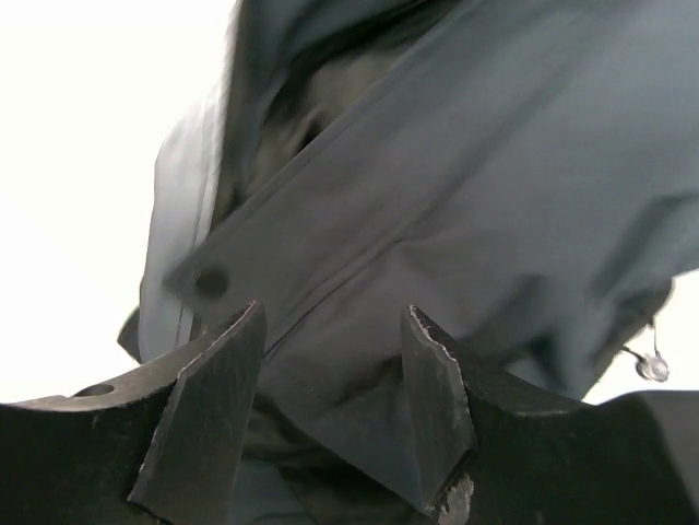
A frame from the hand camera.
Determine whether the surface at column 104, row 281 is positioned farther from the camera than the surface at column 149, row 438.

yep

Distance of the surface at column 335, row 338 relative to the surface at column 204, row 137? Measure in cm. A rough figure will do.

11 centimeters

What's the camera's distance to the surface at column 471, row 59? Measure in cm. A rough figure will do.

19 centimeters

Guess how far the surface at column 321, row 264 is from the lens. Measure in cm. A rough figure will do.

19 centimeters

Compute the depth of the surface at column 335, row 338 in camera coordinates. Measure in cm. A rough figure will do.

19 centimeters

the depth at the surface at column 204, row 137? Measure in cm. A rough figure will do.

19 centimeters

